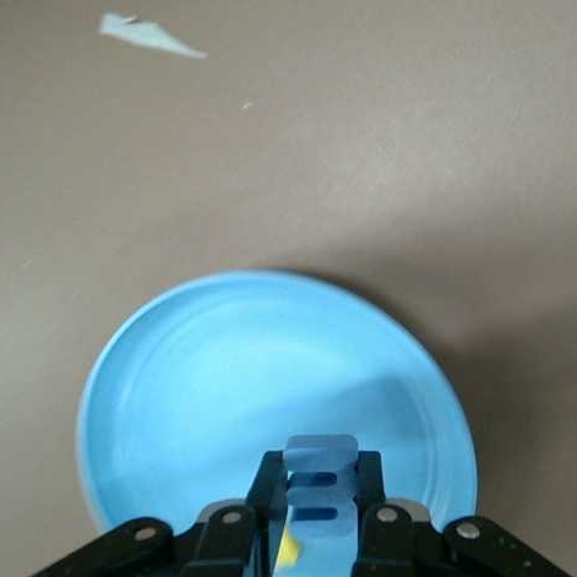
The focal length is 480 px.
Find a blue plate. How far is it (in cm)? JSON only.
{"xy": [239, 362], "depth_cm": 24.0}
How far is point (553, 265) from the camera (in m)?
0.215
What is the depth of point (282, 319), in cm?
22.9
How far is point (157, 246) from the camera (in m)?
0.242
